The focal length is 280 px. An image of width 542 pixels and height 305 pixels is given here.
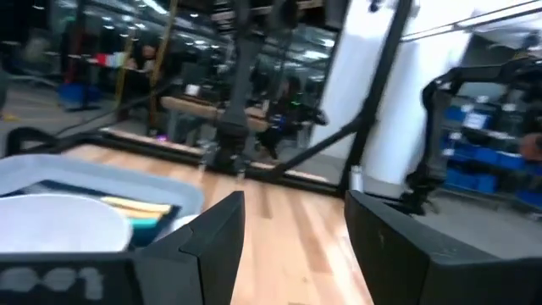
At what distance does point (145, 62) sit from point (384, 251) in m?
4.257

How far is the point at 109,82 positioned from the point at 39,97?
104.6 cm

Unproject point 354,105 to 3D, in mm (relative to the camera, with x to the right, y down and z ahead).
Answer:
(1230, -747, 4127)

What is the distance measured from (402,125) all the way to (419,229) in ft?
14.619

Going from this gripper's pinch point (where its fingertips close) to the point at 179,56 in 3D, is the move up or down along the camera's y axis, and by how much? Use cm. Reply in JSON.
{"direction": "up", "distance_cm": 131.7}

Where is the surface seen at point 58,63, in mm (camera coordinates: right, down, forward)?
(-3068, -1301, 3871)

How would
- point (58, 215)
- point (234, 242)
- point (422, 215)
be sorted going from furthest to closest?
point (422, 215)
point (58, 215)
point (234, 242)

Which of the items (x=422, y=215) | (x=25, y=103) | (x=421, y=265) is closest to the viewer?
(x=421, y=265)

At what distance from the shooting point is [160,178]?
57.1 cm

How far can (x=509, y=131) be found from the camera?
414.5 cm

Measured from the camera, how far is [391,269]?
0.073 m

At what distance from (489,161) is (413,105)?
5.295 feet

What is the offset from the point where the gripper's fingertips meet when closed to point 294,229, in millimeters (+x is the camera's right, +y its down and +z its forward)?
(33, 130, 445)

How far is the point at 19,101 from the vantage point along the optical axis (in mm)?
3474

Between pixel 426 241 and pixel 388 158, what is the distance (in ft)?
14.787

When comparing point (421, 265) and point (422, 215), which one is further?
point (422, 215)

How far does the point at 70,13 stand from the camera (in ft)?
12.111

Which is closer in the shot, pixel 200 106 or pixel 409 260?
pixel 409 260

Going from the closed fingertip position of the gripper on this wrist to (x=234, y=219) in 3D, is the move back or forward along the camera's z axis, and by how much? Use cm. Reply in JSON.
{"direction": "back", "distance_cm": 2.6}

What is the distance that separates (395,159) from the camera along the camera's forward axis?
4.201 m

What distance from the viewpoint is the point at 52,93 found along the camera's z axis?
4.009m

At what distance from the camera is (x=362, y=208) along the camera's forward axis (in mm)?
90

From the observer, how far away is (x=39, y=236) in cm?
29.3

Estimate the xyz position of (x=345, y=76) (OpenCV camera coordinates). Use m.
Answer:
(1.086, -1.164, 4.064)

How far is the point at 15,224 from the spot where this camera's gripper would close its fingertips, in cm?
33.1

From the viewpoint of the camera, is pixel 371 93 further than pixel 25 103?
No

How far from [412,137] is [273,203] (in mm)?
4026
